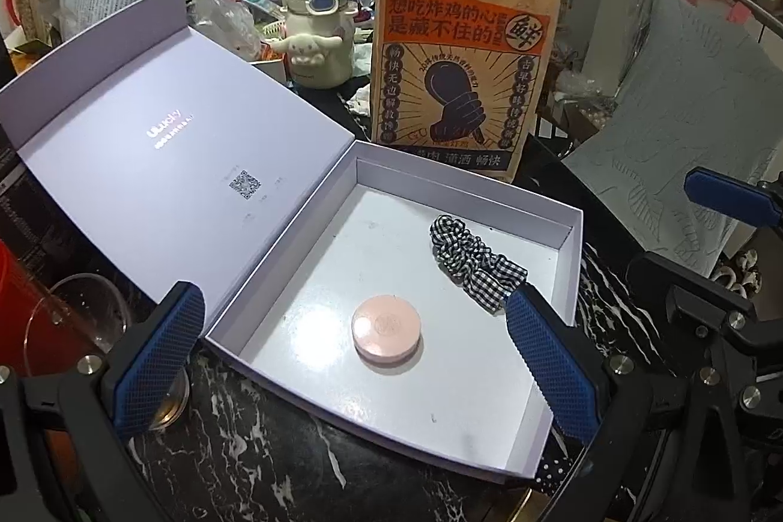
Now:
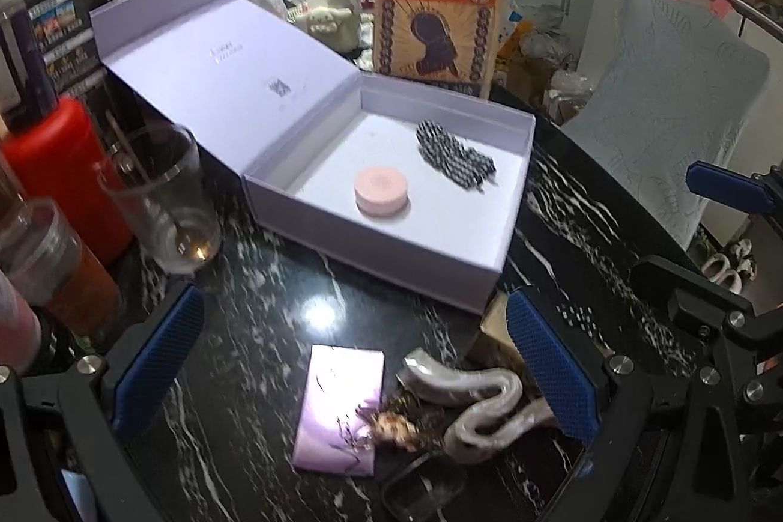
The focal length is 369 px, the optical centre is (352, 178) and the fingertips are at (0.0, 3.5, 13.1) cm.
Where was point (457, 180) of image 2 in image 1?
[482, 302]
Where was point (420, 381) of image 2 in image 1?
out of view
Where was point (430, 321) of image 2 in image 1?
[442, 496]
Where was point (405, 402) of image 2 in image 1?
out of view
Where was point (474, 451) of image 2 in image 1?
out of view
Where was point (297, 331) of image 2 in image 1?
[290, 510]
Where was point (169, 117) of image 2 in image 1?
[98, 246]
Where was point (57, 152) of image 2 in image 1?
out of view
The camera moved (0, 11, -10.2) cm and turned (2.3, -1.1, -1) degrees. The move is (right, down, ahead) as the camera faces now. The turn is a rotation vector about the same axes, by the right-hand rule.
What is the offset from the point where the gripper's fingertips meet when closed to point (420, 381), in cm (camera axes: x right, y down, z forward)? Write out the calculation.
Same point in image 1: out of view, so can't triangulate
Depth by eye: about 20.2 cm
Right of the camera: about 4.2 cm
Down from the camera: about 12.6 cm
Offset = (right, down, depth) - fingertips = (4.2, 12.6, 20.2) - (0.0, 3.5, 13.1) = (4.2, 9.1, 7.1) cm
If I closed now, would that point be between the fingertips? no
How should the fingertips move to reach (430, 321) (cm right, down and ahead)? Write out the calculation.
Same point in image 1: (442, 496)
Lens distortion: too large to triangulate
Depth by eye: about 26.5 cm
Right of the camera: about 6.0 cm
Down from the camera: about 11.0 cm
Offset = (right, down, depth) - fingertips = (6.0, 11.0, 26.5) - (0.0, 3.5, 13.1) = (6.0, 7.5, 13.4) cm
If I closed now, would that point be between the fingertips? no
